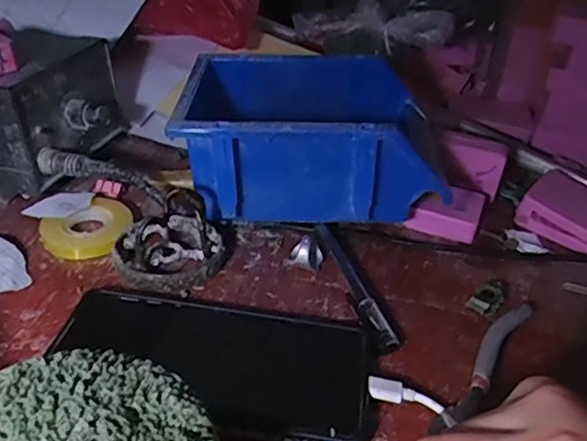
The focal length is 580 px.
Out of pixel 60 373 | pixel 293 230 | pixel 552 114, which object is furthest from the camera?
pixel 552 114

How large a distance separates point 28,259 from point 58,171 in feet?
0.23

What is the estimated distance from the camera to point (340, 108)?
1.496 ft

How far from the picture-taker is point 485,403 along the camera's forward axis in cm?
28.7

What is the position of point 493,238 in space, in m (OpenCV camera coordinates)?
(0.145, 0.013, 0.419)

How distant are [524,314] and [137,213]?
26.4 centimetres

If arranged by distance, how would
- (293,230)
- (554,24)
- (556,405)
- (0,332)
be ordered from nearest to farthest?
1. (556,405)
2. (0,332)
3. (293,230)
4. (554,24)

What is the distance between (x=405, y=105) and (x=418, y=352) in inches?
7.87

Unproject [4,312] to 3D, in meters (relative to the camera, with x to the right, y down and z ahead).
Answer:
(-0.165, 0.052, 0.330)

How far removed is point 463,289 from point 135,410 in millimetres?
235

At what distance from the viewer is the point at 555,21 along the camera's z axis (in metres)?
0.45

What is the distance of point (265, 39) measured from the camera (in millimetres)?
561

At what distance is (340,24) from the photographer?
540 mm

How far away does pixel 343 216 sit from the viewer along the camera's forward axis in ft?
1.28

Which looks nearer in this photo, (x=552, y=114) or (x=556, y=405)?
(x=556, y=405)

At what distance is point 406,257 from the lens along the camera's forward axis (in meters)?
0.40

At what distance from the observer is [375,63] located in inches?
17.03

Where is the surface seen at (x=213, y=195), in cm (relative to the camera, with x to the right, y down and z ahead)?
(-5.3, -1.6, 38.2)

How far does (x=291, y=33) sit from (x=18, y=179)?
0.977 ft

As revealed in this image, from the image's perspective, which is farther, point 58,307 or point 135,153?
point 135,153

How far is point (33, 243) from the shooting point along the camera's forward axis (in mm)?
381

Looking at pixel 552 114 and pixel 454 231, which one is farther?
pixel 552 114

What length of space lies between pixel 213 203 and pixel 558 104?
314 millimetres
